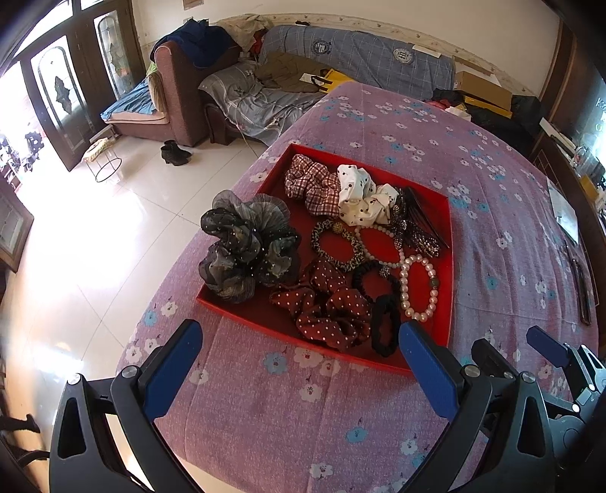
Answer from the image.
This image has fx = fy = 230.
How far does the camera sit from the red tray located at (448, 227)?
Answer:
~25.2cm
Quick one: depth of the surface at (437, 363)?
Answer:
~7.2cm
Of the surface at (306, 92) and the surface at (463, 329), which lies nearer to the camera?
Answer:
The surface at (463, 329)
Which of the surface at (290, 75) and the surface at (148, 272) is at the greater distance from the camera?
Answer:
The surface at (290, 75)
